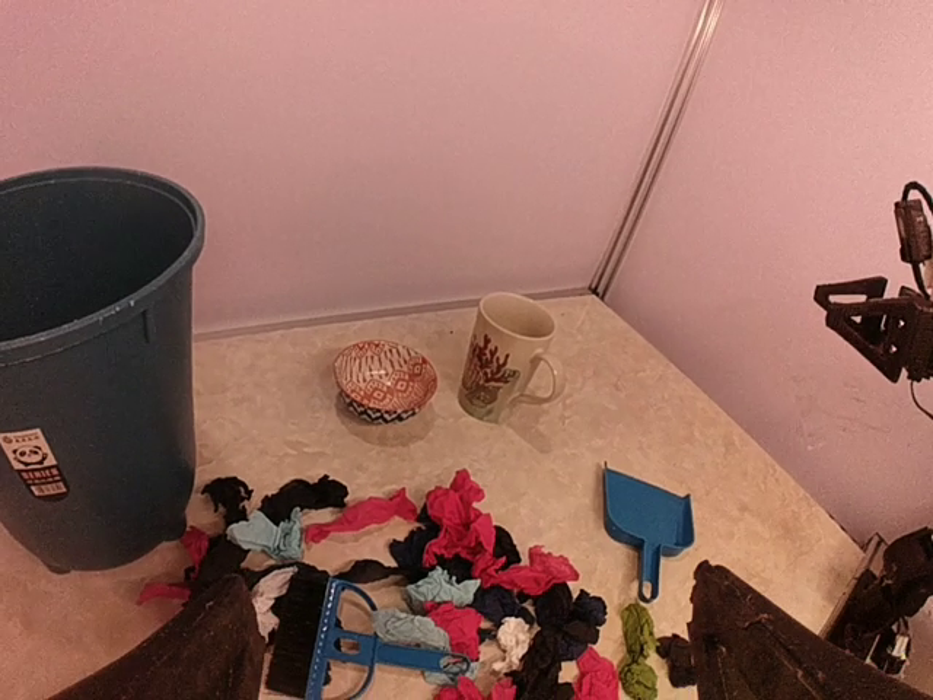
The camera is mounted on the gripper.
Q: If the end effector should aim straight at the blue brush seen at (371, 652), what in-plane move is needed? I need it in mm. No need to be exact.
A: Shift it 77 mm to the left and 281 mm down.
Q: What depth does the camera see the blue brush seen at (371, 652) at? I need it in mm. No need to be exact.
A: 353 mm, roughly.
